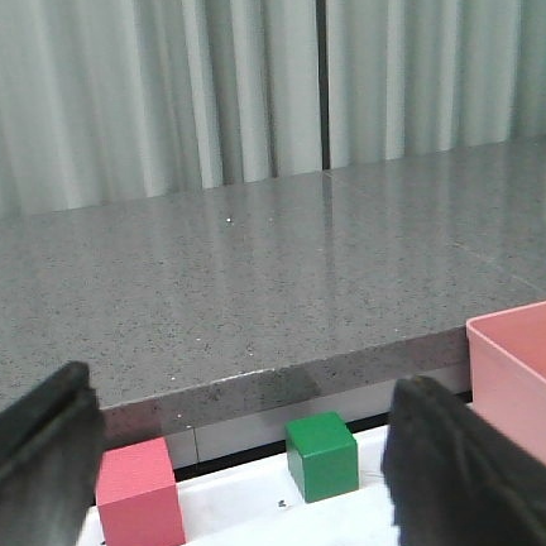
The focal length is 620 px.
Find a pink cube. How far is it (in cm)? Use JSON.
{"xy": [137, 494], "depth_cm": 46.0}
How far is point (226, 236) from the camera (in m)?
0.88
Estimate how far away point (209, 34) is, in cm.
107.2
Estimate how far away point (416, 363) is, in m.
0.58
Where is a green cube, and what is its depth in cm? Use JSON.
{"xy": [322, 449], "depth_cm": 50.5}
